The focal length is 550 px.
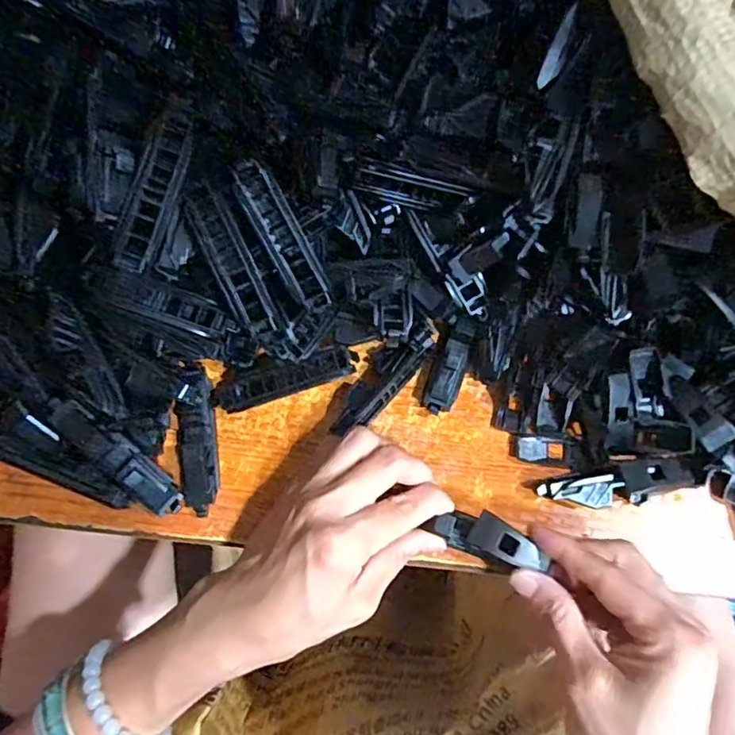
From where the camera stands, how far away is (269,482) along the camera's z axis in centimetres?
30.1

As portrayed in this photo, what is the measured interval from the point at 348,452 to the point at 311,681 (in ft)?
1.05

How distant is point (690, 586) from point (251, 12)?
0.36 metres

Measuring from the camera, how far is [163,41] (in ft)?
0.77

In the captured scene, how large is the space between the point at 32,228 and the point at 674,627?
33.7 cm

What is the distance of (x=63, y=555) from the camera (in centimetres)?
37.8

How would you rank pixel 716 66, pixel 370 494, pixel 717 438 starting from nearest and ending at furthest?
pixel 716 66 → pixel 370 494 → pixel 717 438

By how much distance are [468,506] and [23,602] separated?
0.30m

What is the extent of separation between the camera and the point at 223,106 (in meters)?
0.24

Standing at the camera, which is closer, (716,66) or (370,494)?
(716,66)

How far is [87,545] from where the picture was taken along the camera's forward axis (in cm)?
38.0

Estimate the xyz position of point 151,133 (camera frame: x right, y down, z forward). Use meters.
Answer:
(-0.097, -0.105, 0.246)

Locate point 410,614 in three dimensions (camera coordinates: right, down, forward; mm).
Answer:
(43, 243, 537)

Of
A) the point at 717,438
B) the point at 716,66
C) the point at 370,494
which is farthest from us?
the point at 717,438

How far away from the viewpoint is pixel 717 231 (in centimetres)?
24.4

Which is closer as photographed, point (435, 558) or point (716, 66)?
point (716, 66)

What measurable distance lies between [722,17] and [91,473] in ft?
1.08

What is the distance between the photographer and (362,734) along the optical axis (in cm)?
39.8

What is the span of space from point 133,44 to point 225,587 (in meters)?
0.25

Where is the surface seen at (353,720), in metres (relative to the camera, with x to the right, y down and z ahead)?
(-0.011, 0.268, 0.414)

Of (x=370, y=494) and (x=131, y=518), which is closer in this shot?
(x=370, y=494)

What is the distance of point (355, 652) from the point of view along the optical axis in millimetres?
492

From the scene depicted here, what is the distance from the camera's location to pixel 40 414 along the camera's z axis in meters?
0.27
